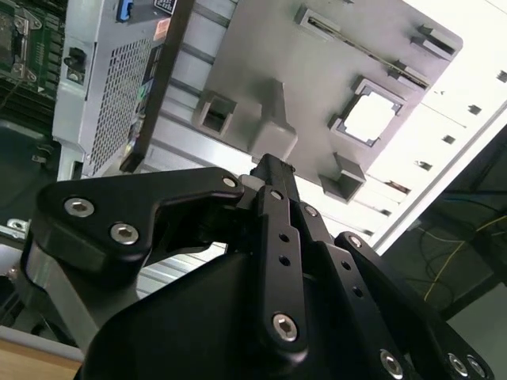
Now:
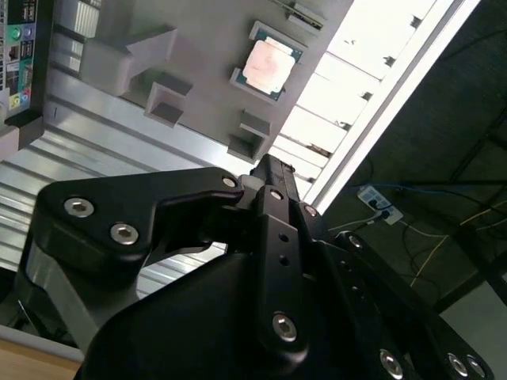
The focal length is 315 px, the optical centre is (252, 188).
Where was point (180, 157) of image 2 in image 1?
hidden
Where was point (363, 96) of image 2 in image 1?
[444, 139]
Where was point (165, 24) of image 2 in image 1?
[272, 78]
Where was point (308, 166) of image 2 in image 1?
[386, 201]
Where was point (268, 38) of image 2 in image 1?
[372, 93]
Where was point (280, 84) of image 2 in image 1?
[377, 133]
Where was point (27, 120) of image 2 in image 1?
[134, 165]
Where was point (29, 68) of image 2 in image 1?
[142, 117]
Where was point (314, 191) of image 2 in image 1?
[387, 223]
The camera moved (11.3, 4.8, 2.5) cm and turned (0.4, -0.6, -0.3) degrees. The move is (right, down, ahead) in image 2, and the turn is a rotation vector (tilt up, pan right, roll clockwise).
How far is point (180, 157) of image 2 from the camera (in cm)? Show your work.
Match in image 1: hidden, so can't triangulate
Depth by eye ≈ 39.3 cm
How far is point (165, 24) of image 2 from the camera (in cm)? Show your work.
Match in image 1: (272, 78)
Lens distortion: small
With the camera's turn undone = (272, 78) rotated by (-0.4, 0.6, 0.3) degrees = (276, 80)
Disparity in x = 276 - 165 = 111 px
Pixels from centre = 276 - 252 = 24 px
Depth = (focal length * move right - pixels from centre * move ahead) / disparity = (315 * 11.3 - 24 * 2.5) / 111 = (3559.5 - 60) / 111 = 3499.5 / 111 = 31.5 cm
